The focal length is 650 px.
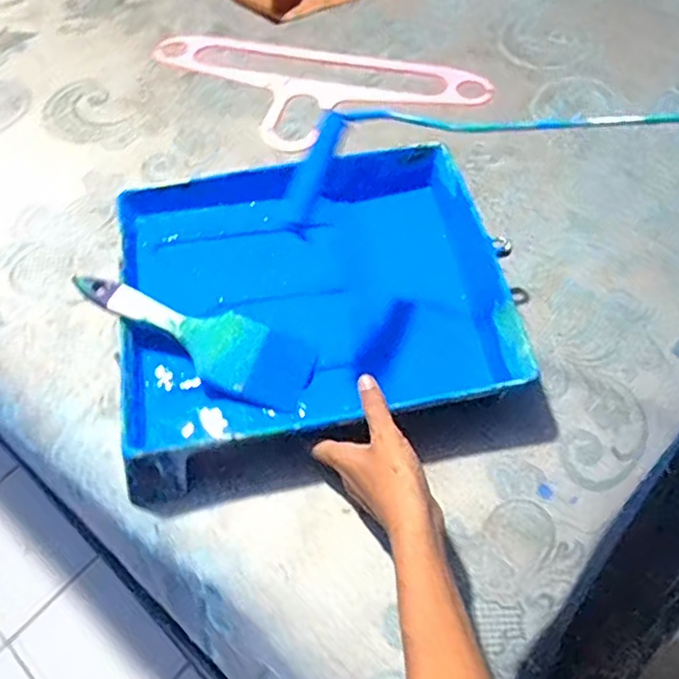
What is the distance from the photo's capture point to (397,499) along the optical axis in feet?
1.456

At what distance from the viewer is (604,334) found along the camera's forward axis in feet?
2.034

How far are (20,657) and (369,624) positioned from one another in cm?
110.7

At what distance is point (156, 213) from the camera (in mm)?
652

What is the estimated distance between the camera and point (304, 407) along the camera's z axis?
55.4cm

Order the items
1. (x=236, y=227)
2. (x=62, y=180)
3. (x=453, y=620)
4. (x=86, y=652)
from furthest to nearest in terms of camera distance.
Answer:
(x=86, y=652) → (x=62, y=180) → (x=236, y=227) → (x=453, y=620)

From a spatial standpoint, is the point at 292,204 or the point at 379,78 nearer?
the point at 292,204

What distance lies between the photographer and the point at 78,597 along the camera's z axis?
134.2 centimetres

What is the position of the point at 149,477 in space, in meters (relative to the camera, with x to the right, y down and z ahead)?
(-0.150, 0.109, 0.517)

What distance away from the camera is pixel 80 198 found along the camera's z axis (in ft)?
2.370

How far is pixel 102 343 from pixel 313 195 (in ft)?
0.832

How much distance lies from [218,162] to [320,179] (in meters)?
0.152

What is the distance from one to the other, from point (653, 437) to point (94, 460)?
19.48 inches

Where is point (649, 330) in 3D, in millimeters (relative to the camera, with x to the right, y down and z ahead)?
(296, -8, 624)

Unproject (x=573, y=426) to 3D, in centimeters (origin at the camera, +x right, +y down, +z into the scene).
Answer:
(20.4, 7.6, 57.3)

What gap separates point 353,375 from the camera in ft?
1.898

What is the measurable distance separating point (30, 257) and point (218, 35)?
40.1 centimetres

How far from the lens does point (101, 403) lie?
1.957 feet

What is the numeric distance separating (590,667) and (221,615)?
1.141 ft

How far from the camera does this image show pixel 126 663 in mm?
1298

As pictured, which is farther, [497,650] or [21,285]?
[21,285]

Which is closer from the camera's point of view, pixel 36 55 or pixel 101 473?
pixel 101 473

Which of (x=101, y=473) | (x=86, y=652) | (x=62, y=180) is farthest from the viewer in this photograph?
(x=86, y=652)
